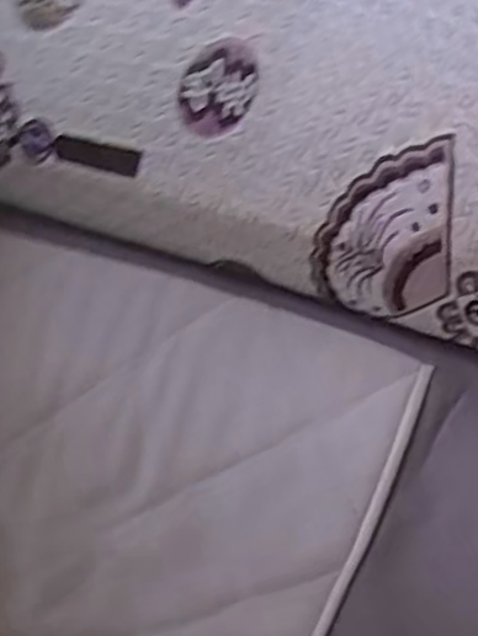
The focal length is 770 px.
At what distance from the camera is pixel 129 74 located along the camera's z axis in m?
0.51

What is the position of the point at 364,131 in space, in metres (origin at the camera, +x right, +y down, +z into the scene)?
(0.072, -0.110, 0.495)

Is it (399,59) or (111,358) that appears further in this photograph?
(111,358)

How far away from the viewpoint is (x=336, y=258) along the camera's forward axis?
0.53 metres

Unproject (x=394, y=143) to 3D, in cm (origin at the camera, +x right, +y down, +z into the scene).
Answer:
(8.9, -10.1, 49.0)

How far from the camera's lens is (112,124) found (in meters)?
0.52

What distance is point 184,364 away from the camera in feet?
1.86

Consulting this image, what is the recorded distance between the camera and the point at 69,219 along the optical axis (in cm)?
58.1

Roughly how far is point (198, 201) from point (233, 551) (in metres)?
0.26

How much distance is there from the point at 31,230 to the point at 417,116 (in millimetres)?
280

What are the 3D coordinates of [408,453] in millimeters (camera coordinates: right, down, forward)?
(113, 93, 543)

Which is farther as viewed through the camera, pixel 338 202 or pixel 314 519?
pixel 314 519

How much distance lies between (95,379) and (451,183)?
0.27 metres

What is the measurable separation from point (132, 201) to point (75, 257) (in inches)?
2.73

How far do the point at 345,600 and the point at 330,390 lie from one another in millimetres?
151

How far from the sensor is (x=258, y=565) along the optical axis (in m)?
0.57

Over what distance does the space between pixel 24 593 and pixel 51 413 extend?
161mm

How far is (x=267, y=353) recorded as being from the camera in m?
0.57

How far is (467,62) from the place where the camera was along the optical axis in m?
0.49

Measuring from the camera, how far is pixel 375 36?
1.654 ft

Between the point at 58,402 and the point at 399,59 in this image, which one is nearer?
the point at 399,59
